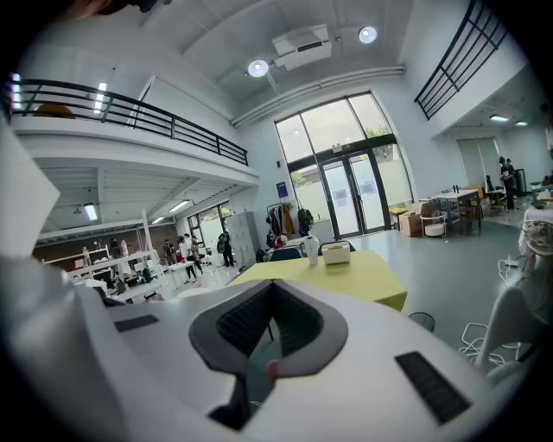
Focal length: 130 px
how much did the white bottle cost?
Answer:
can't tell from a photo
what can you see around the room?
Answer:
there are tables, chairs, a bottle, a small box, hanging clothes, cardboard boxes, glass doors, railings and a few people.
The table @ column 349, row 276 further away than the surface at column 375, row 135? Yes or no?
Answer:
No
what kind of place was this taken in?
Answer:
a big indoor workspace with high ceilings
